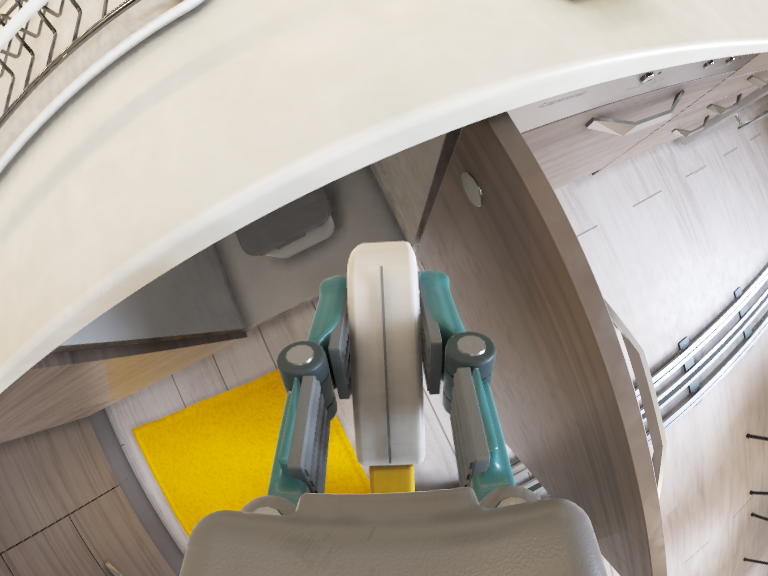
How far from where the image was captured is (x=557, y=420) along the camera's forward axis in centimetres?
33.6

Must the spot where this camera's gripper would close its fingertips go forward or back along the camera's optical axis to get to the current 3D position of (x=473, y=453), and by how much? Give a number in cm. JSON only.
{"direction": "back", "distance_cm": 6.4}

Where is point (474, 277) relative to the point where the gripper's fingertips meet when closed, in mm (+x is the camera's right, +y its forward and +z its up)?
(111, 300, 25)

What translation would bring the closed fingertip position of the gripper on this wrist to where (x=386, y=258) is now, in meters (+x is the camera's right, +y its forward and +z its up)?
(0.000, -0.014, 0.022)

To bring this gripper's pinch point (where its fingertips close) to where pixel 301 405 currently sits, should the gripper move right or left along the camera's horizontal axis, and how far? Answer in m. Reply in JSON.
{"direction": "left", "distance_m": 0.022}

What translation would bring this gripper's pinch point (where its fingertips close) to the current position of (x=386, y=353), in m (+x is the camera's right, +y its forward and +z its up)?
(0.000, -0.022, -0.009)

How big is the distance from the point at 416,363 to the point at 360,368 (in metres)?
0.02

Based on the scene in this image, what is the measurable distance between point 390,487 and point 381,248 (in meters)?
0.09

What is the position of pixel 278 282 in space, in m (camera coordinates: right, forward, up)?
(-0.282, 0.930, 0.015)

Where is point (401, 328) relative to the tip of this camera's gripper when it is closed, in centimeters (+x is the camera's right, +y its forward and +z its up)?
(0.5, -2.0, -0.1)

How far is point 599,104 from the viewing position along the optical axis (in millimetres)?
312

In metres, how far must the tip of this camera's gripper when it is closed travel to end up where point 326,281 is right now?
0.03

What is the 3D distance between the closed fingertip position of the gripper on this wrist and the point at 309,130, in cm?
10.6

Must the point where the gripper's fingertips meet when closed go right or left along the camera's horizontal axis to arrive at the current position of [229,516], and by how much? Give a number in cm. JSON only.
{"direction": "left", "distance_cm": 2.7}

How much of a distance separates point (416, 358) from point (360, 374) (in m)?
0.02

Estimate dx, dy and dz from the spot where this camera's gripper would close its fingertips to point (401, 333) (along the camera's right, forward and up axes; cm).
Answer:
(0.5, -2.0, -0.3)

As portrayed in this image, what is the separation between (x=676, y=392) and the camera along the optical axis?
38.99 inches

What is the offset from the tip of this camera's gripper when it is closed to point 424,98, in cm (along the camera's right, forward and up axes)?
(2.0, 3.3, 11.1)

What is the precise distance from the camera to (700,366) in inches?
39.00

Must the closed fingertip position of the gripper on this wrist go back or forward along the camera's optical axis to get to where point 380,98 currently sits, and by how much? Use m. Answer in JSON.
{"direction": "forward", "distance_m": 0.033}
